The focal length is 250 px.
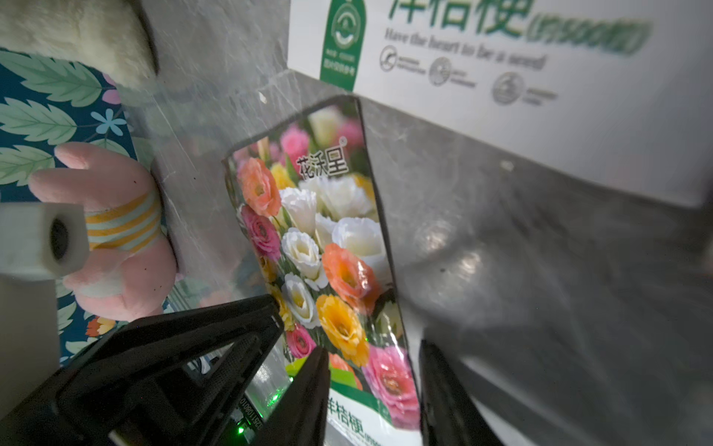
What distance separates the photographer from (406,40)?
0.214 ft

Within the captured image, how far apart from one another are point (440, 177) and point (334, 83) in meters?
0.05

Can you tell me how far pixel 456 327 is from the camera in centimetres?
8.5

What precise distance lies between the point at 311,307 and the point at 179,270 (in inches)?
11.77

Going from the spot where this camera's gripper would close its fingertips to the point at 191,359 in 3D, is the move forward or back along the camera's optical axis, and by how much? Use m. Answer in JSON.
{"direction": "forward", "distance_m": 0.020}

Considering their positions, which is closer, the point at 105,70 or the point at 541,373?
the point at 541,373

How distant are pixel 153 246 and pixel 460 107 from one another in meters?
0.36

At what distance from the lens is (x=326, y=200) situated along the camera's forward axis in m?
0.10

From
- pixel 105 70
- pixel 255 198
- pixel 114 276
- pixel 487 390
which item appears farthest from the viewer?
pixel 114 276

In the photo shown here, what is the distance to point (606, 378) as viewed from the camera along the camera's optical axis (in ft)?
0.20

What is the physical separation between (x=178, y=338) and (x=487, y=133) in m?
0.14

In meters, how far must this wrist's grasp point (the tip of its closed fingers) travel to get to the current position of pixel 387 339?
0.01

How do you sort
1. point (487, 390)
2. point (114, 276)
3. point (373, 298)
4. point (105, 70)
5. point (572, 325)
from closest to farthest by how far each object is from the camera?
point (572, 325) → point (487, 390) → point (373, 298) → point (105, 70) → point (114, 276)

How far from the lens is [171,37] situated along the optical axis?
0.515 feet

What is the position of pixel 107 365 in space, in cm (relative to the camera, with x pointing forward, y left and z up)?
(9.8, 10.1, -5.4)

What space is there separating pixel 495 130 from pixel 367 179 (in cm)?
4.2

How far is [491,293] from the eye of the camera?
7.4 cm

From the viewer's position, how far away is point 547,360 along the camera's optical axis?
2.72 inches

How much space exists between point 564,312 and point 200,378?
0.15 meters

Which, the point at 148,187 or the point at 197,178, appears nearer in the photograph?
the point at 197,178

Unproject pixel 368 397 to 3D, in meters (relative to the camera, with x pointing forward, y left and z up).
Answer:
(0.130, -0.003, -0.087)

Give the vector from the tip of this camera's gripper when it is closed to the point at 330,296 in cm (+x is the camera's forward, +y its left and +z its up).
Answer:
(3.0, 2.1, 1.5)

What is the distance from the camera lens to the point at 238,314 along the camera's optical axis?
0.453 feet

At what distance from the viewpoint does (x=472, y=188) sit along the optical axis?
0.07 metres

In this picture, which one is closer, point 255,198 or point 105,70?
point 255,198

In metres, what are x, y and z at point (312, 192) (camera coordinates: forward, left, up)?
(0.110, 0.022, 0.011)

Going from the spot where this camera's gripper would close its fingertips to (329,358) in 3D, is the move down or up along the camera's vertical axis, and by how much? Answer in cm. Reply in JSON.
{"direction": "down", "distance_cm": 2.3}
